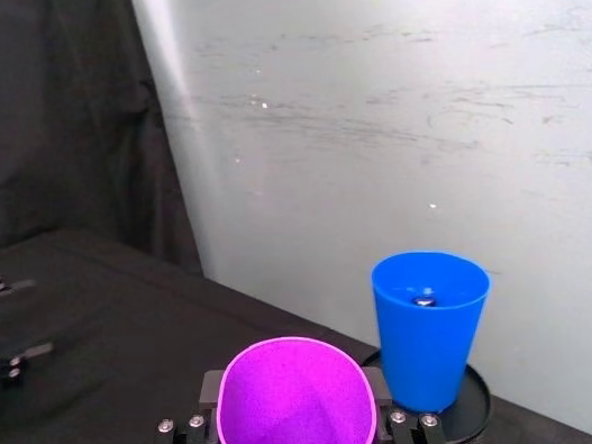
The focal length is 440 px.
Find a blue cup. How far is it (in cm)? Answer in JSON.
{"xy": [431, 293], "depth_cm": 27.6}
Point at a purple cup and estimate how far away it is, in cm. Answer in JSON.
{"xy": [297, 401], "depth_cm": 16.8}
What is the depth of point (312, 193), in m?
0.813
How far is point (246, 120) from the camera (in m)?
0.846
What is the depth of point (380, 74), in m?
0.642
